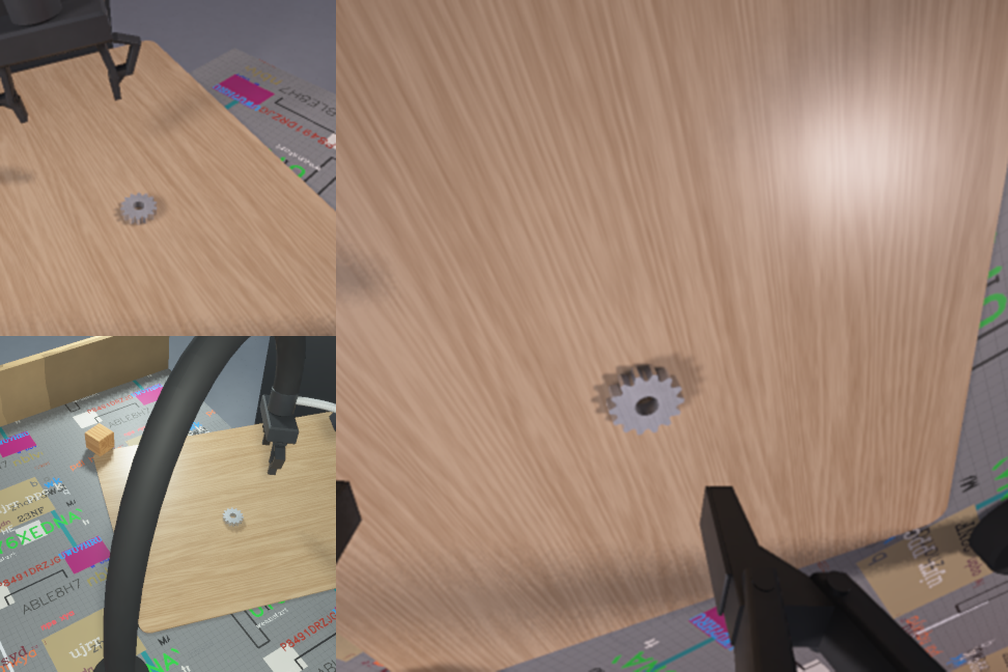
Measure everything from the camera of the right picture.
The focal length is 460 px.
Does the gear lie left or right of the jaws? Answer in JSON.
Answer: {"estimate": "right"}
What distance along the pointing axis separates the jaws from the gear (m)? Round it. Answer in JSON.
Answer: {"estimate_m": 0.12}
